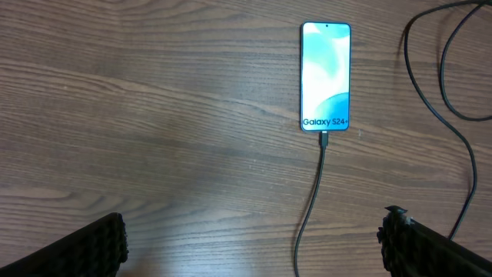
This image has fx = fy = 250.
Estimate the camera's range to the phone at 325,35. (in centimetres) Number only. -> 36.0
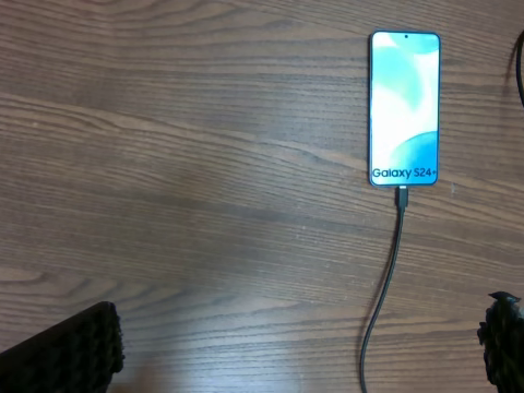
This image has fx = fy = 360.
Estimate the camera's range to the phone at 404,50. (in centimetres) Number only. -> 36.0
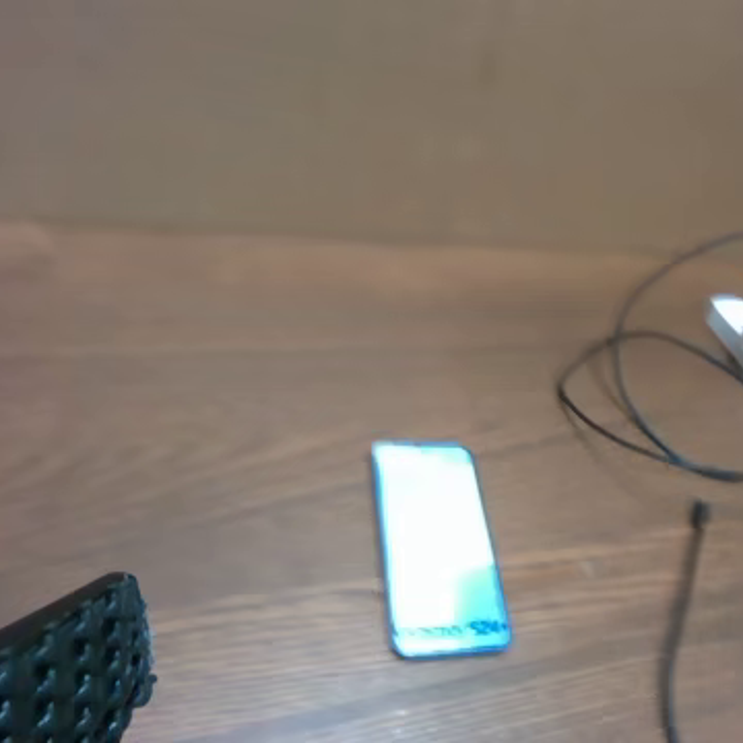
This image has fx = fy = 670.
Estimate the camera's range to the slim blue-screened smartphone at 440,566. (in centimetres) Number only. -> 44.2
